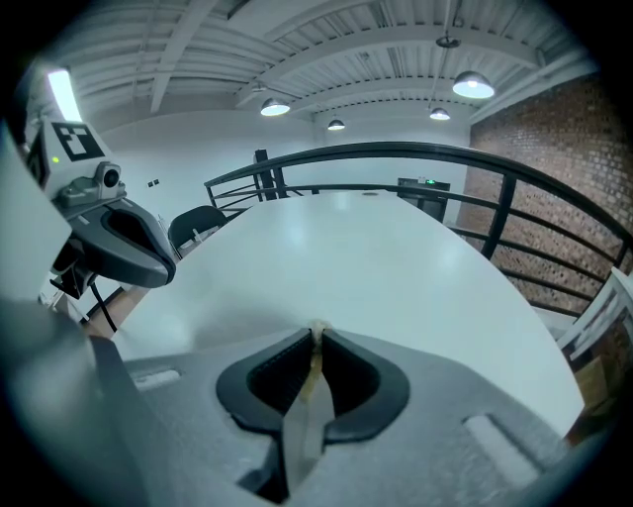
Q1. I want to know how far the point at (217, 292) is from the camera. Measure in cm.
A1. 18.8 cm

Q2. Distance of the point at (241, 158) from the lens (cm)?
A2. 302.5 cm

Q3. The point at (367, 178) and the point at (329, 210): which one is nearer to the camera?
A3. The point at (329, 210)

Q4. How far apart, point to point, are the point at (241, 158) and the point at (424, 292) (cm)?
A4. 419.4 cm

Q5. Estimate how far from the lens the point at (279, 175) is. Measure in cm.
A5. 102.7 cm

Q6. Along the viewing direction, how far away is the point at (424, 292) (cm)?
A6. 14.8 cm

Q7. How far away from the viewer does the point at (440, 186) sit (cm)?
A7. 384.5 cm

